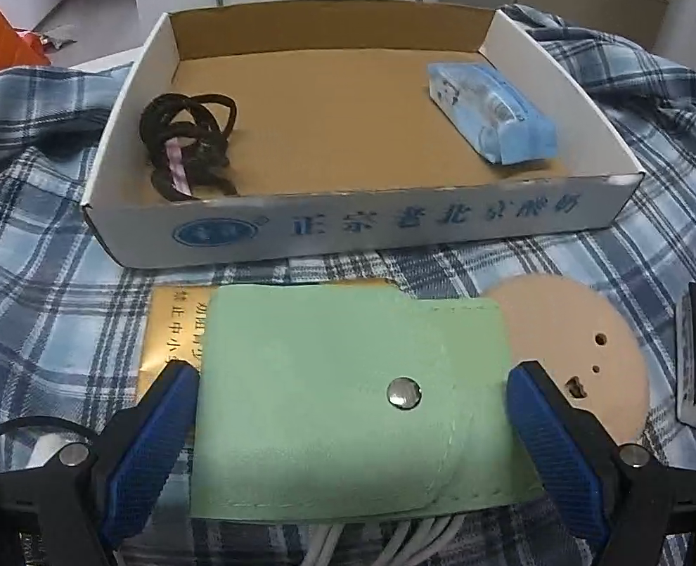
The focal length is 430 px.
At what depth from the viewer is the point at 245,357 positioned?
0.386 ft

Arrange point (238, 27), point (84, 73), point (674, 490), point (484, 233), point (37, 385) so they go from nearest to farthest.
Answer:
point (674, 490), point (37, 385), point (484, 233), point (84, 73), point (238, 27)

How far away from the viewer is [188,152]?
19.0cm

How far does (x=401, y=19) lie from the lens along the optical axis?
259 mm

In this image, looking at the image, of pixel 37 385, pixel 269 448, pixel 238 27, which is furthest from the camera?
pixel 238 27

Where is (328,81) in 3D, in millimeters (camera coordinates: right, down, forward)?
(-12, -125, 249)

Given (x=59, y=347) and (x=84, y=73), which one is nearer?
(x=59, y=347)

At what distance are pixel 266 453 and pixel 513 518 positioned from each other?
0.082 m

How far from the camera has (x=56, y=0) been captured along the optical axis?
7.526 feet

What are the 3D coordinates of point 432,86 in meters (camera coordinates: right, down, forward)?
(0.051, -0.117, 0.238)

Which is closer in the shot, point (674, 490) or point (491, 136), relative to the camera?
point (674, 490)

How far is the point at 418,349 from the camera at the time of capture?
0.120m

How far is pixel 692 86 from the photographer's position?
0.734 ft

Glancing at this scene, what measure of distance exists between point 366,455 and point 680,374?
14.2 centimetres

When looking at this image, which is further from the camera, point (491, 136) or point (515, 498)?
point (491, 136)

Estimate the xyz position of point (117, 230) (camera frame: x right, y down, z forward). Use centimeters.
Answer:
(-8.6, -1.8, 14.4)

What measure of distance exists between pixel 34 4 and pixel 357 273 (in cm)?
350.4

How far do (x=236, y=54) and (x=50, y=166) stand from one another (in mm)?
148

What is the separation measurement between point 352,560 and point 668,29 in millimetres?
1611

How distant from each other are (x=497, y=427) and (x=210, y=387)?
0.265 feet

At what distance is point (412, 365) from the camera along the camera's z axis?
0.118 meters

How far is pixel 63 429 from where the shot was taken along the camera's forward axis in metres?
0.124

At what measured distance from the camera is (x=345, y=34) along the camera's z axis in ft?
0.864
